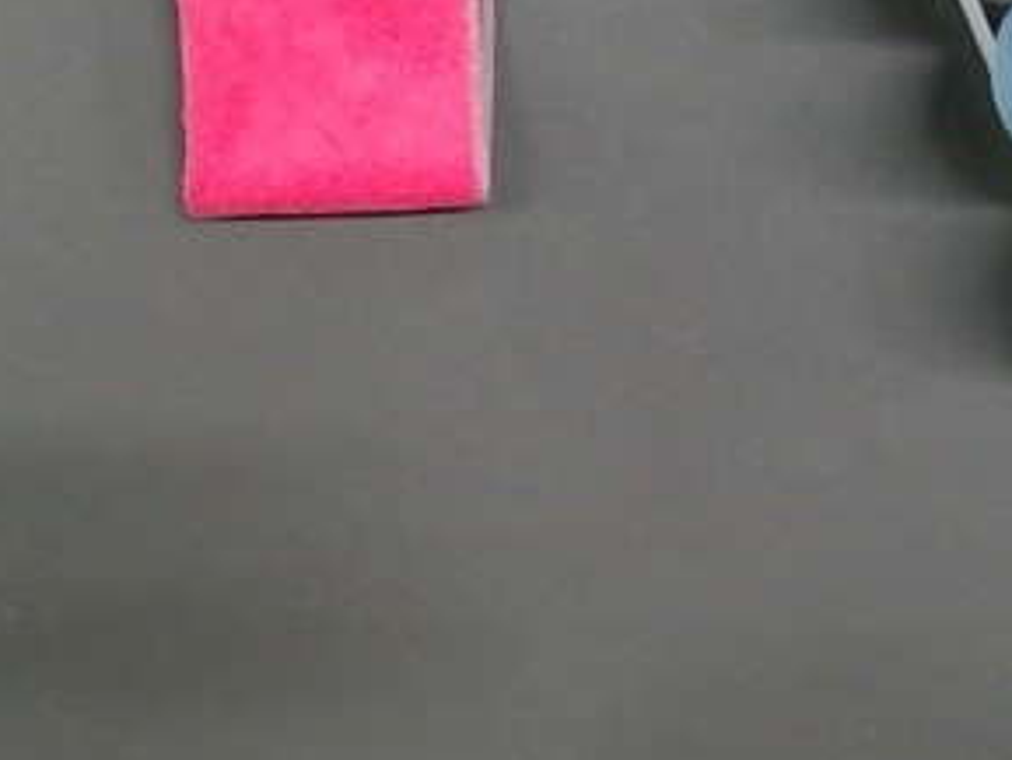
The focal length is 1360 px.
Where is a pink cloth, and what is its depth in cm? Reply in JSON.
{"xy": [330, 29], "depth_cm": 52.4}
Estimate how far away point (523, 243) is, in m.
0.557
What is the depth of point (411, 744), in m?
0.600
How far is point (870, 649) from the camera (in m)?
0.588
